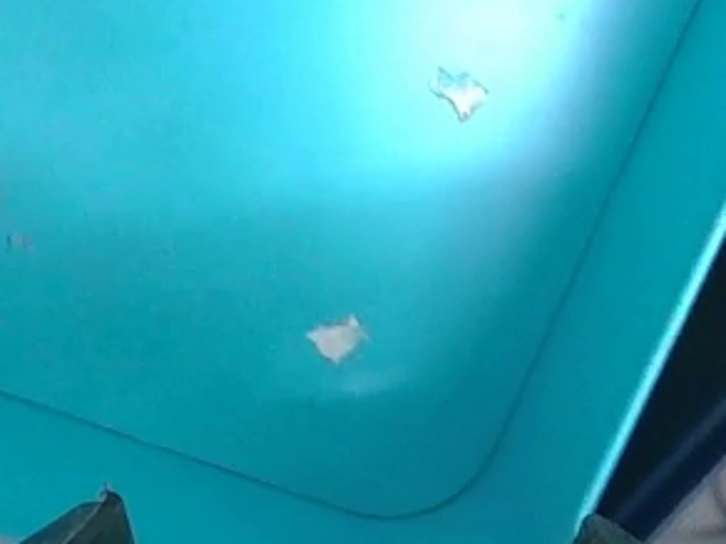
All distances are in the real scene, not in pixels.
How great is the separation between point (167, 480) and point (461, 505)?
57mm

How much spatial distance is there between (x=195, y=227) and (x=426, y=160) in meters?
0.043

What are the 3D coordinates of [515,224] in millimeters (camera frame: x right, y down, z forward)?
(28, -8, 198)

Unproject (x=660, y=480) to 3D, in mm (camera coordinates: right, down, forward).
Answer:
(45, 32, 160)

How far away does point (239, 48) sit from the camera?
0.618ft

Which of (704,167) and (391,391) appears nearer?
(704,167)

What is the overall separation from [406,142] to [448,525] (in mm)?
72

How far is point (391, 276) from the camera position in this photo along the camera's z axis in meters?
0.199

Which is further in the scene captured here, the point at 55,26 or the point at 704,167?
the point at 55,26

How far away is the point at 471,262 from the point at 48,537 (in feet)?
0.332

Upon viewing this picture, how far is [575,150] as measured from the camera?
0.196 m

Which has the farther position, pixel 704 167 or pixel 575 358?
pixel 575 358

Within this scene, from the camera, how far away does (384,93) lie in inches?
7.54

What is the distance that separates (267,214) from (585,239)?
58mm

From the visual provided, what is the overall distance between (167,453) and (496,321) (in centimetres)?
6.7

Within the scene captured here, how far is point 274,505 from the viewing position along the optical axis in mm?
201

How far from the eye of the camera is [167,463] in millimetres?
198

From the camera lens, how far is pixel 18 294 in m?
0.195

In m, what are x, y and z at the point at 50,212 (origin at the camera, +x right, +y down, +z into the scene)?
(-0.055, -0.010, 0.192)

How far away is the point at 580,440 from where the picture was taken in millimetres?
166

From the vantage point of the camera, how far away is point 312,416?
20.3cm
